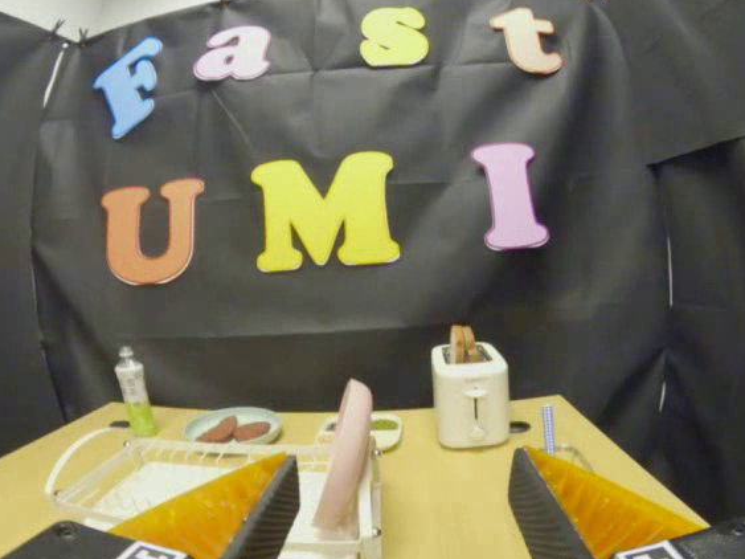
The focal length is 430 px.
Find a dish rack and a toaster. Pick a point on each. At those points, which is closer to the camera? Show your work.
Dish rack: at (187, 477), depth ≈ 51.7 cm
Toaster: at (470, 395), depth ≈ 66.3 cm
Depths: 51.7 < 66.3
Answer: dish rack
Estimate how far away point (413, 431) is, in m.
0.782
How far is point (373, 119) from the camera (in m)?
0.988
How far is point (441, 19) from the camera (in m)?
0.986
